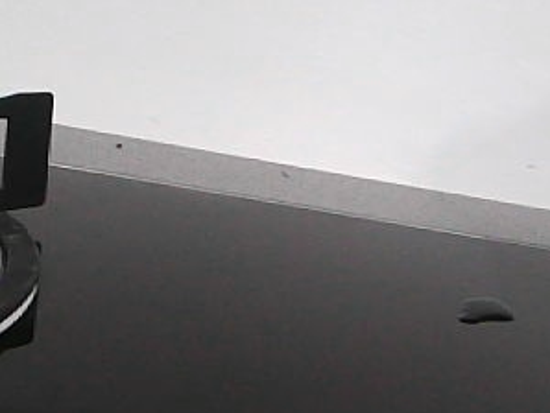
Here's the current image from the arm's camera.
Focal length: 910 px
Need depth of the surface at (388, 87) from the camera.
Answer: roughly 0.565 metres
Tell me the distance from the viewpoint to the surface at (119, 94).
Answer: roughly 0.566 metres
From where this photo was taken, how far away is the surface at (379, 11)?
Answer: roughly 0.549 metres
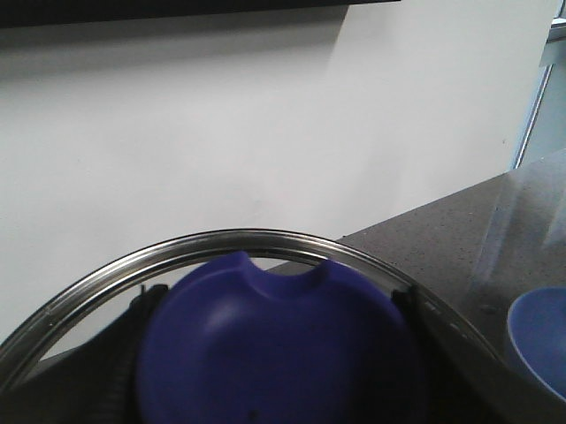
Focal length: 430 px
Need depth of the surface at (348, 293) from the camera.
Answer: roughly 0.098 metres
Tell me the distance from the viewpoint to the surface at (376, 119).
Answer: roughly 0.522 metres
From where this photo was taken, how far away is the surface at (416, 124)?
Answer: roughly 0.569 metres
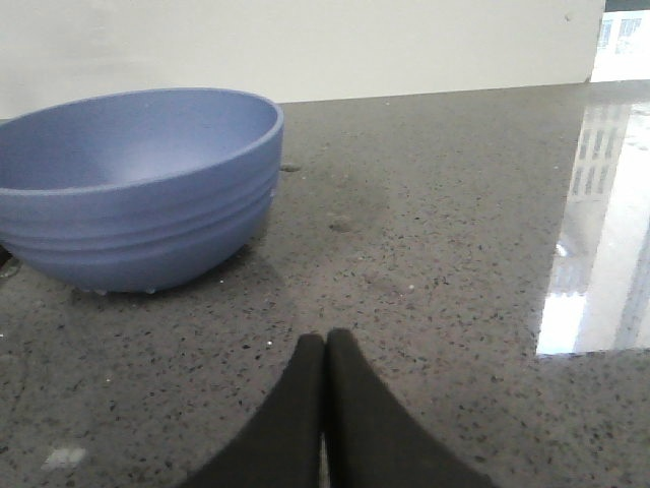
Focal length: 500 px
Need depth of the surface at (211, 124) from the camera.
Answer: roughly 0.311 metres
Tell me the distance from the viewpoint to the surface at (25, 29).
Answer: roughly 0.504 metres
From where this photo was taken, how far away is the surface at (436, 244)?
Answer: roughly 0.273 metres
